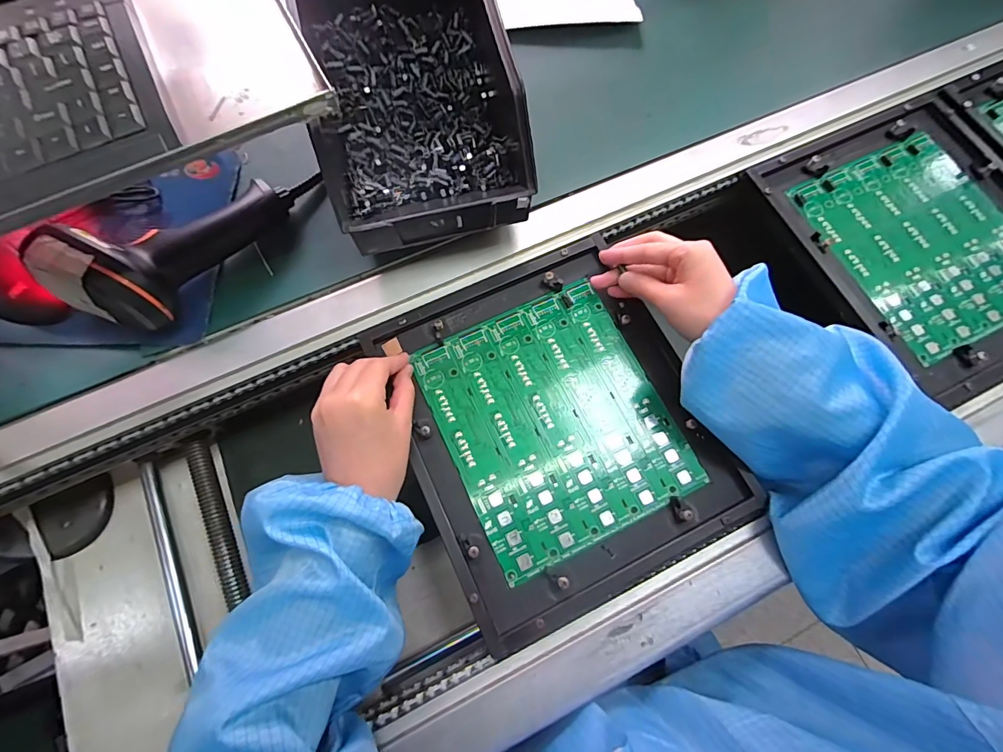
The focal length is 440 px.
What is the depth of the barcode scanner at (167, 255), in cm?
36.4
